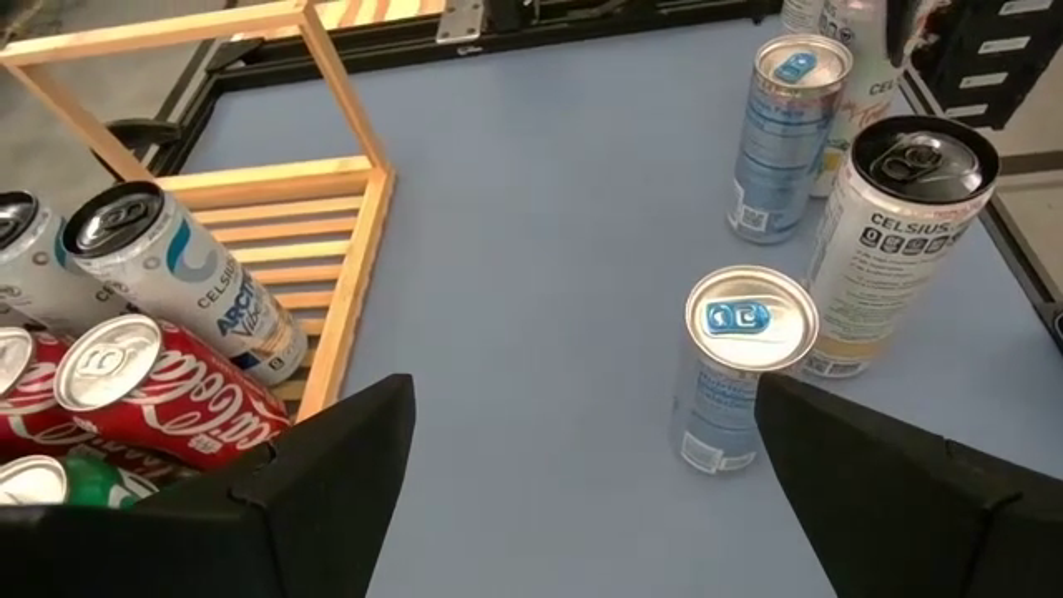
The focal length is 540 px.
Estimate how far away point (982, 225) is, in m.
0.377
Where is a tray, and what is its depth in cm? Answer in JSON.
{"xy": [311, 251], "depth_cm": 45.8}
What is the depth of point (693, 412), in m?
0.261
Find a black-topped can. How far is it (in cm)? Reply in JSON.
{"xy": [920, 168], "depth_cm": 22.6}
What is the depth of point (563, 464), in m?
0.330
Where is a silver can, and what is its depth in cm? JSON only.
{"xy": [751, 309], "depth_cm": 22.2}
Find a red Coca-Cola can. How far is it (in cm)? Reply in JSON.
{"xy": [150, 389], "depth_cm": 26.1}
